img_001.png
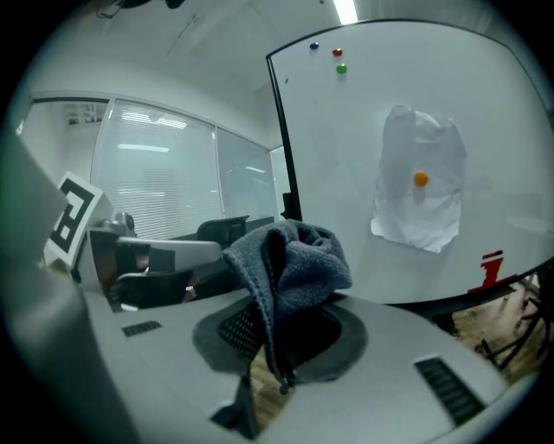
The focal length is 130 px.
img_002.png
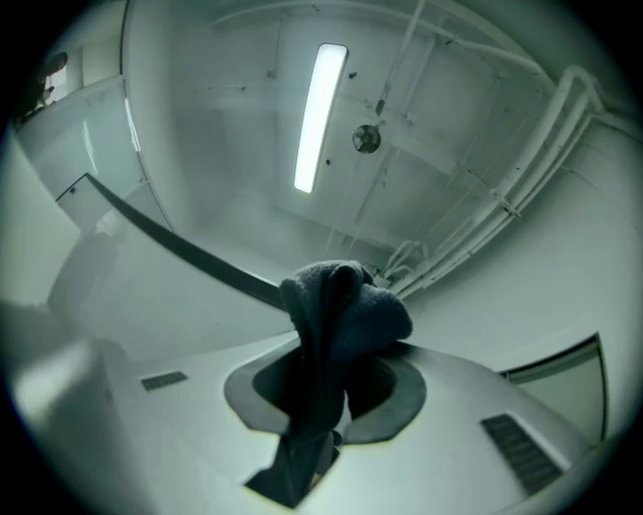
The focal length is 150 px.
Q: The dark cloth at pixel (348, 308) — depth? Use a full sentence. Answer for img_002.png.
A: Looking through the camera, the dark cloth at pixel (348, 308) is about 8 centimeters away.
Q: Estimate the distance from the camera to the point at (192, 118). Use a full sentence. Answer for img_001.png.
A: Seen from the camera, the point at (192, 118) lies at a depth of 117 centimeters.
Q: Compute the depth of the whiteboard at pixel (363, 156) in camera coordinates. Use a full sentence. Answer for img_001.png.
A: The distance between the lens and the whiteboard at pixel (363, 156) is 23 centimeters.
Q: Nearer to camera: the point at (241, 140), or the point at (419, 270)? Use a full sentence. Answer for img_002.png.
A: Of the point at (419, 270) and the point at (241, 140), the one nearer the lens is the point at (419, 270).
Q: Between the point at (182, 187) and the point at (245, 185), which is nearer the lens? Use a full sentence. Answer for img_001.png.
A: Of the point at (245, 185) and the point at (182, 187), the shallower in depth is the point at (182, 187).
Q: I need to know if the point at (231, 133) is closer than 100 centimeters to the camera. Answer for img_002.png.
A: no
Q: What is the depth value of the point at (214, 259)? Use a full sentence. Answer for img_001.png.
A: Measured from the camera, the point at (214, 259) is 13 centimeters away.
